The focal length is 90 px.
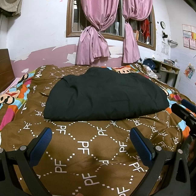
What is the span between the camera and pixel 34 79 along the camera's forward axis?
690mm

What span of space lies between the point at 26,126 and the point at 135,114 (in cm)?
34.9

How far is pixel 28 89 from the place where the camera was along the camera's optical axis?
1.926 feet

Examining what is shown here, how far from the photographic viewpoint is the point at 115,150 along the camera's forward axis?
0.20 m

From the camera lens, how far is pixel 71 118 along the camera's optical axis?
0.24 m

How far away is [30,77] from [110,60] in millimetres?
1134

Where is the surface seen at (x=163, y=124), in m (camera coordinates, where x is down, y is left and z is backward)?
(0.104, -0.280, -0.305)

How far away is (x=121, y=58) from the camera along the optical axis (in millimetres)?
1405

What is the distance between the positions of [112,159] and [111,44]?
143.7 cm

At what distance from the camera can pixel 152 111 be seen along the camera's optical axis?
1.091 ft

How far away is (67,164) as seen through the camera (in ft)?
0.49

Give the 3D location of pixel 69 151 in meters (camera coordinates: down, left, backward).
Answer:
(0.117, 0.059, -0.170)

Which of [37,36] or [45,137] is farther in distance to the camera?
[37,36]

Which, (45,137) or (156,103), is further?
(156,103)

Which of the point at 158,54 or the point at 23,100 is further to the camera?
the point at 158,54

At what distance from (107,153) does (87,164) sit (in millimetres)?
57

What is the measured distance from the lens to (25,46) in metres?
0.80

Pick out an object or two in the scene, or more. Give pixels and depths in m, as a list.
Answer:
- desk (166, 69): 1.416 m
- large black padded garment (104, 95): 0.278 m
